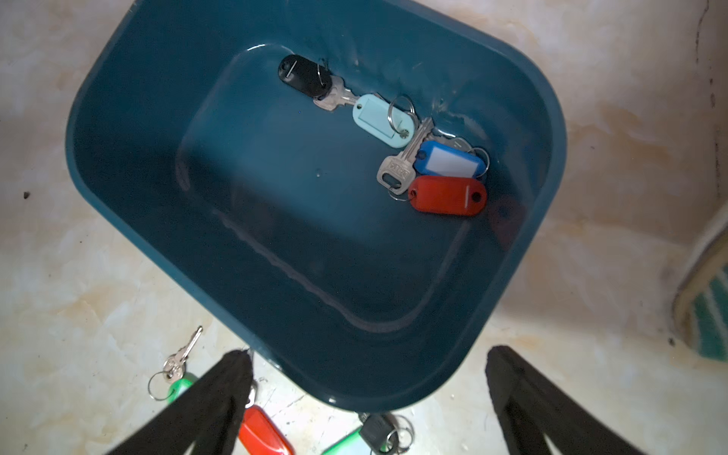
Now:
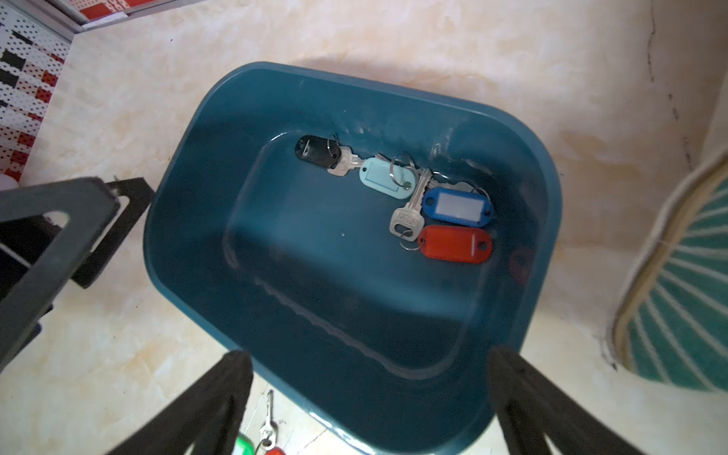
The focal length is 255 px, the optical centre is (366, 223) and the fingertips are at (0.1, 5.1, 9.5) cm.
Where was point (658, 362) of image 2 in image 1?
[726, 341]
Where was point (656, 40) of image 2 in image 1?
[708, 19]
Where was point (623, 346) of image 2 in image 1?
[686, 322]
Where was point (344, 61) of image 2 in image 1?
out of view
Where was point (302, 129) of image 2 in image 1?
[287, 46]
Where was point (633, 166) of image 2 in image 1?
[663, 148]
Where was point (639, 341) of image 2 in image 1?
[710, 318]
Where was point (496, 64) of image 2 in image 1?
[540, 14]
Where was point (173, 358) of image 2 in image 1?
[130, 304]
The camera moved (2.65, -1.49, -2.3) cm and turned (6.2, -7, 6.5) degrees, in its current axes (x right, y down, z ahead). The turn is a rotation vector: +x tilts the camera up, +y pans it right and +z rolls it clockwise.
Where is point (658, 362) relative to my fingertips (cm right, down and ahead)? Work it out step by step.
Match in image 1: (726, 341)
Lens distortion: small
With the camera's turn undone = (726, 341) rotated by (-6.2, 7, -6.5) degrees = (885, 352)
Disparity in x = 885 - 658 = 227 px
Pixels from centre = 885 - 366 = 519 px
Depth = (focal length * move right - pixels from centre * move ahead) / disparity = (255 * 2.65 - 519 * (-2.3)) / 227 = (675.75 - (-1193.7)) / 227 = 1869.45 / 227 = 8.2 cm
Right of the camera ~ 9.5 cm
Down from the camera ~ 4.2 cm
From the fingertips = (right, down, depth) - fingertips = (9.5, 4.2, 8.2) - (0.1, 5.1, 9.5) = (9.4, -0.9, -1.3) cm
If I closed now, would that point be between the fingertips? no
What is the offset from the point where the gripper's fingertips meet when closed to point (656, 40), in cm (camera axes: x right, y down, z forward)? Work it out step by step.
Match in image 1: (708, 19)
Lens distortion: small
With the camera's turn undone = (708, 19) rotated by (-6.2, 7, -6.5) degrees = (743, -12)
Disparity in x = 743 - 656 = 87 px
Pixels from centre = 743 - 366 = 377 px
Depth = (focal length * move right - pixels from centre * move ahead) / disparity = (255 * 2.65 - 377 * (-2.3)) / 87 = (675.75 - (-867.1)) / 87 = 1542.85 / 87 = 17.7 cm
Right of the camera ~ 20.3 cm
Down from the camera ~ -11.9 cm
From the fingertips = (right, down, depth) - fingertips = (20.3, -11.9, 17.7) - (0.1, 5.1, 9.5) = (20.2, -17.0, 8.2) cm
If I closed now, would that point be between the fingertips? no
